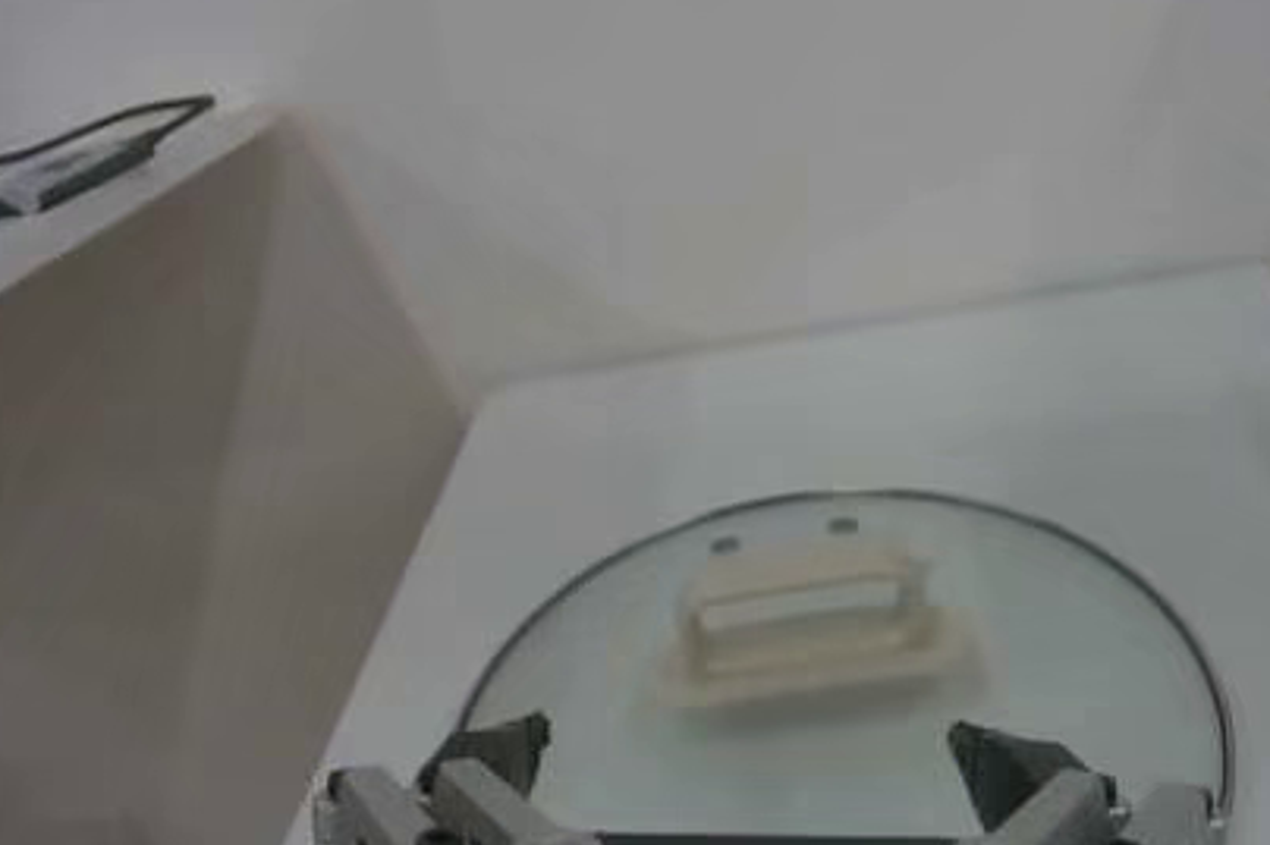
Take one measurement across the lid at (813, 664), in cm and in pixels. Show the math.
True size ≈ 28.1 cm
Edges: (491, 664), (1205, 664)
Size in pixels = 1205 - 491 = 714 px
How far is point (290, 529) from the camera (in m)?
0.776
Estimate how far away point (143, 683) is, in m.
0.864
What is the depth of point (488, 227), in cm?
65.1
